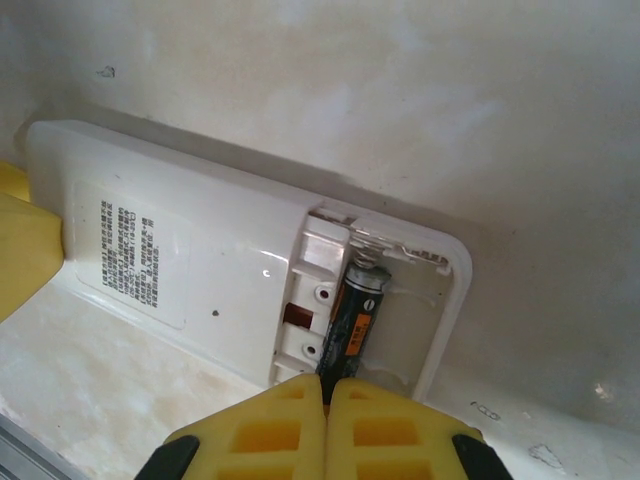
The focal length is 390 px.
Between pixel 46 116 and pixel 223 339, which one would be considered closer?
pixel 223 339

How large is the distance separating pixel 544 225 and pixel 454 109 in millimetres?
30

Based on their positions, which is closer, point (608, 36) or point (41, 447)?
point (608, 36)

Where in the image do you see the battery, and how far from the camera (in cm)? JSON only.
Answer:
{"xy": [353, 318], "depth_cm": 8.6}

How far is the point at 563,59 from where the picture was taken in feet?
0.230

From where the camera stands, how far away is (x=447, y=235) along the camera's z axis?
86 millimetres

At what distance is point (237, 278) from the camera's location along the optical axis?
90 mm

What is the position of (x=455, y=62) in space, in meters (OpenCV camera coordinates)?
(0.027, -0.036, 0.077)

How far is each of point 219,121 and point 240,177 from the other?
0.75 inches

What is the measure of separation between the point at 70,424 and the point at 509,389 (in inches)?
7.08

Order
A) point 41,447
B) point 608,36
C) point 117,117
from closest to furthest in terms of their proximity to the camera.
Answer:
1. point 608,36
2. point 117,117
3. point 41,447

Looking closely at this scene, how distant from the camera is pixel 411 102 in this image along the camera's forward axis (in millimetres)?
82

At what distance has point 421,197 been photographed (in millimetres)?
87

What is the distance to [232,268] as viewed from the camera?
9.0 centimetres

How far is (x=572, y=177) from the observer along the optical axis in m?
0.074

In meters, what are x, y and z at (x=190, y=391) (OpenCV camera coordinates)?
(-0.044, 0.050, 0.134)

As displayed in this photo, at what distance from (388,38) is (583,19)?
0.034 metres

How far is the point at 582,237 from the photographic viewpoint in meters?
0.077
